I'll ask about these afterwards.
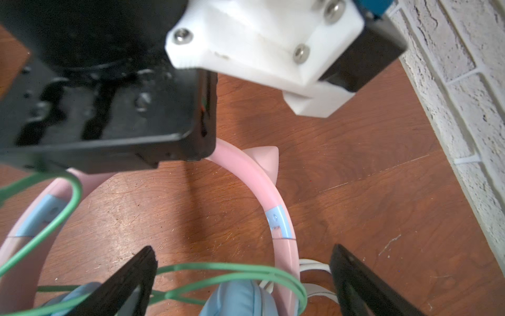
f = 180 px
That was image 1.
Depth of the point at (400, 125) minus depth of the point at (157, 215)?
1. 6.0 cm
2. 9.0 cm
2.
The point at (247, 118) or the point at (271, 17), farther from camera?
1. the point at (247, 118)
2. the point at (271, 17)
1.
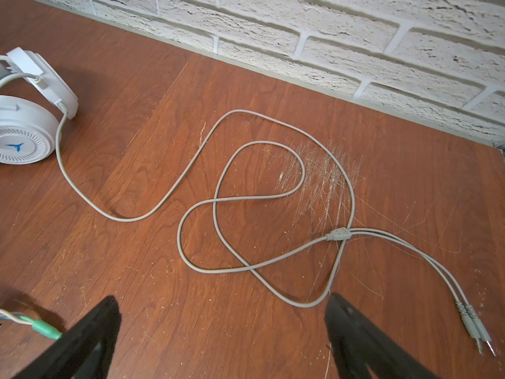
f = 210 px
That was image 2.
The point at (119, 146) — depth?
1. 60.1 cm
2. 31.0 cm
2.
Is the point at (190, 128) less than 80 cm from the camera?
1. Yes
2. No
1.
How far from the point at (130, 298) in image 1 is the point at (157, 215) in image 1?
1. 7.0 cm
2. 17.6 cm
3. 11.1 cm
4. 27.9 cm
2.
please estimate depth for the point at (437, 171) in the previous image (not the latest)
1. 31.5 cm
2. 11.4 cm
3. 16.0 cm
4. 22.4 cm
1.
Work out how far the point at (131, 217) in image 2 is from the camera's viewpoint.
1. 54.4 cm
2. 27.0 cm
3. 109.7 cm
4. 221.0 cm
2.
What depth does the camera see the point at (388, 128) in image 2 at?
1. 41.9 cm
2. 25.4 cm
1.
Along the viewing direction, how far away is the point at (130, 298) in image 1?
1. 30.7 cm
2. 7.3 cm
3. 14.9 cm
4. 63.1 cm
2.
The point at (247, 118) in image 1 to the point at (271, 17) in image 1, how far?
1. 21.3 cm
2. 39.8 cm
1.
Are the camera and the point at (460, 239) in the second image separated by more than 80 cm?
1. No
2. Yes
1.
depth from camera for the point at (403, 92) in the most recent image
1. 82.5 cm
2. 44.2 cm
2.
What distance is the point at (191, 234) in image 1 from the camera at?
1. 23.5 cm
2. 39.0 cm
1.
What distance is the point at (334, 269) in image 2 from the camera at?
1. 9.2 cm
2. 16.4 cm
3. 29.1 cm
3.
